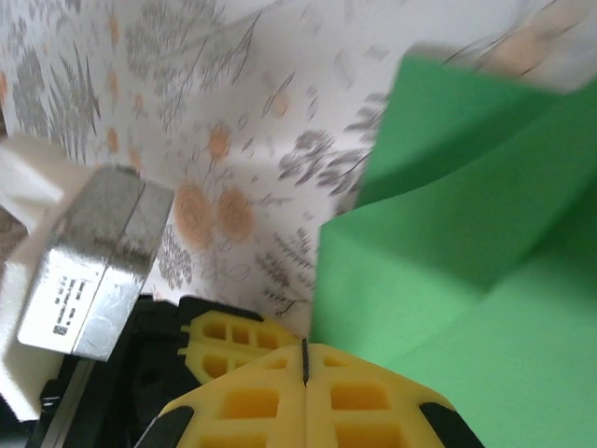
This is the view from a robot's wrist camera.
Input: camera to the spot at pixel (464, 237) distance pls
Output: About 10.7 cm.
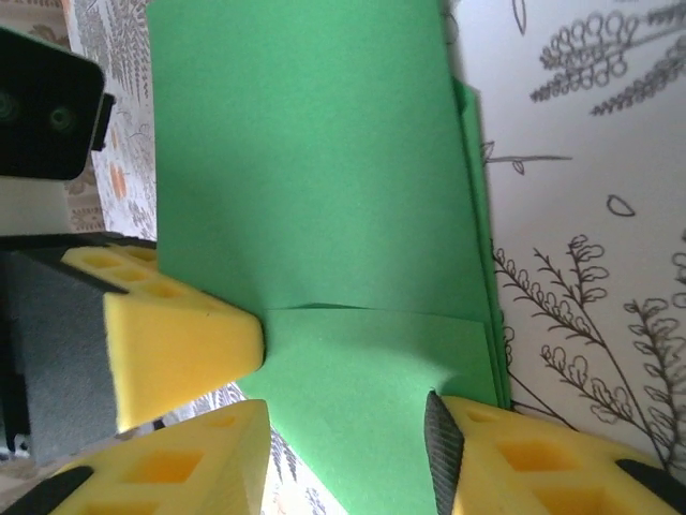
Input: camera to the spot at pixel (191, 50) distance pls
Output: About 13.4 cm.
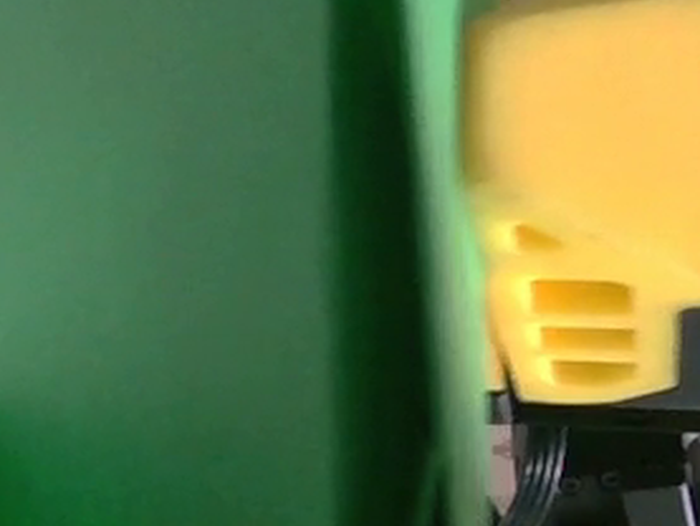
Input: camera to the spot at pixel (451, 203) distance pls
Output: About 8.5 cm.
